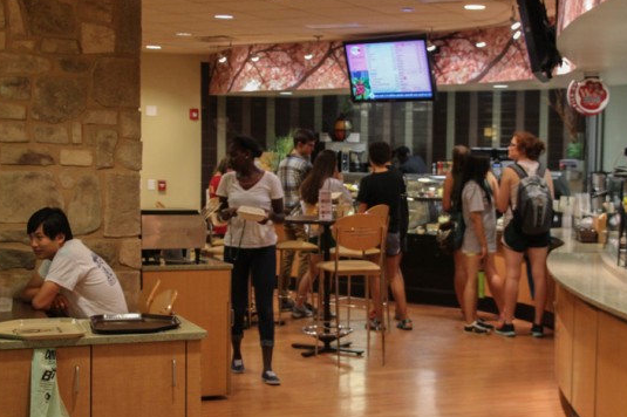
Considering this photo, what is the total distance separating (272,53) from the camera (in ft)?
42.6

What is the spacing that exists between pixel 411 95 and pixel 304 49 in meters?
1.89

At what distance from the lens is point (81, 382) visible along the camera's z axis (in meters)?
3.88

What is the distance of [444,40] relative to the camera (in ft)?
36.9

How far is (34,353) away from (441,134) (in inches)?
361

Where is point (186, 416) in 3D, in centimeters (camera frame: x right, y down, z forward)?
(-48, 80, 400)

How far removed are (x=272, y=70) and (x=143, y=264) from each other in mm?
7004

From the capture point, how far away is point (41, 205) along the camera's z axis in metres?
5.90

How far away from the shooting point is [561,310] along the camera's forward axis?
6.21 m

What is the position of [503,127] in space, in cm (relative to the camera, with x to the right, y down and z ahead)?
(223, -96, 1216)

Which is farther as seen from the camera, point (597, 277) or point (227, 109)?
point (227, 109)

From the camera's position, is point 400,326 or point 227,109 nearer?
point 400,326

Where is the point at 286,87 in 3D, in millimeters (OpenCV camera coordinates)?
(-332, -1501, 12891)

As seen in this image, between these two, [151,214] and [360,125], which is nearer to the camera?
[151,214]

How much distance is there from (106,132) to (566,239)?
431cm

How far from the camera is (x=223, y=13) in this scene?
987 centimetres

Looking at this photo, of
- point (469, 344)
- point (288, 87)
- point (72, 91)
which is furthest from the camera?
point (288, 87)

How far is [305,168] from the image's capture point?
981 centimetres

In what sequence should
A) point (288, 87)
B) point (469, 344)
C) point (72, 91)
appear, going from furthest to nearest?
point (288, 87) > point (469, 344) > point (72, 91)

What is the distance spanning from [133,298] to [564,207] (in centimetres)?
512

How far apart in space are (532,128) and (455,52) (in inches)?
60.7

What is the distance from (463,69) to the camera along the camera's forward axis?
11134 millimetres

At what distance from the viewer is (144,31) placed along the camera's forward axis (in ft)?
37.5
